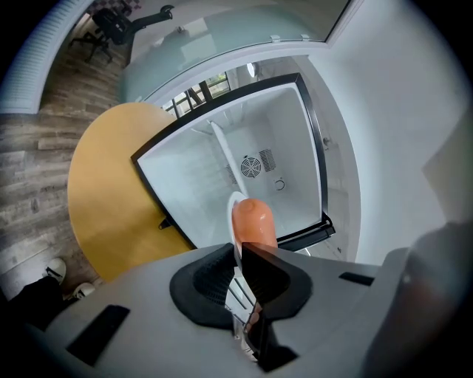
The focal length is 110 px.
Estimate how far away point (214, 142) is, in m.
0.410
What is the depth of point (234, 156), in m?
0.431
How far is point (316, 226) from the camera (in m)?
0.294
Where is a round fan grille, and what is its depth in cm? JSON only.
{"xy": [250, 165], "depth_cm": 43.2}
